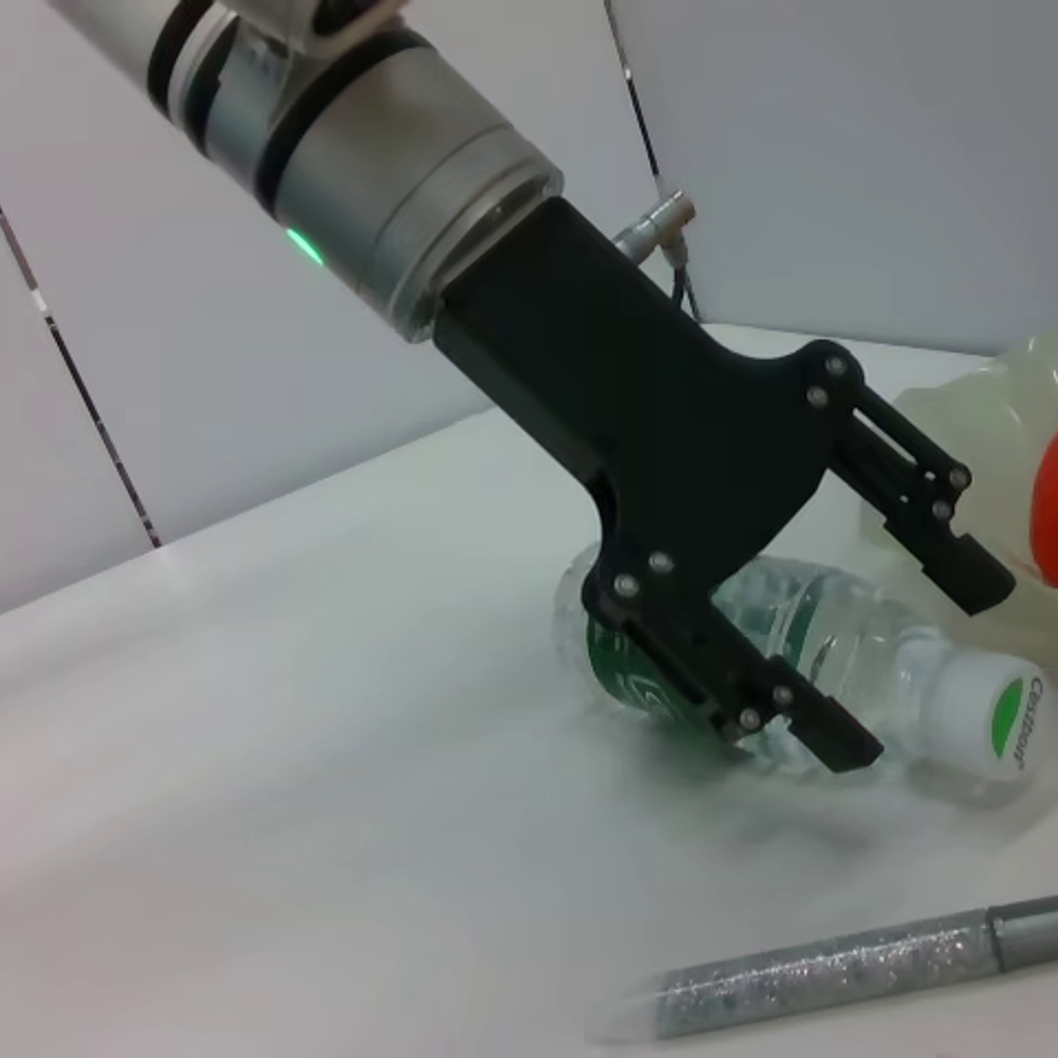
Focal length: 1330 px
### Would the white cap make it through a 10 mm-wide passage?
No

